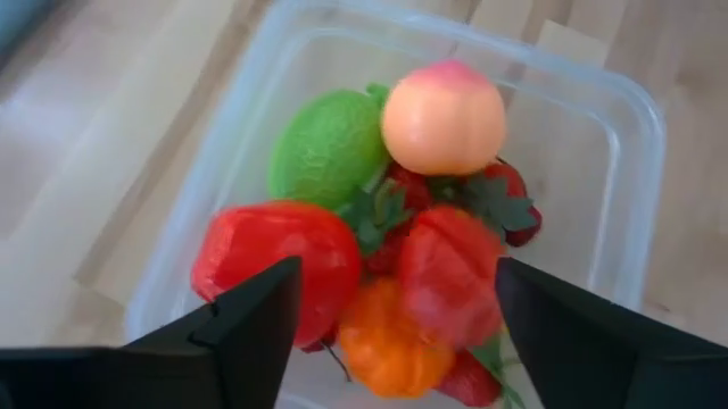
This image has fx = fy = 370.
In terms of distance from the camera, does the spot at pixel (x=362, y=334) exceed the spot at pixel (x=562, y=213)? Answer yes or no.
No
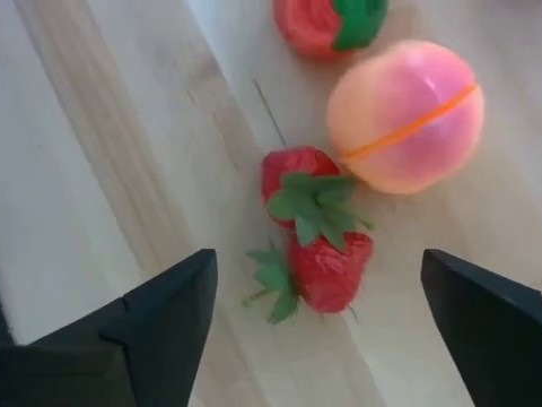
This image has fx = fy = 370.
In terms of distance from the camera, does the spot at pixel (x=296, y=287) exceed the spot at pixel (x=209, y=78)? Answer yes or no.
No
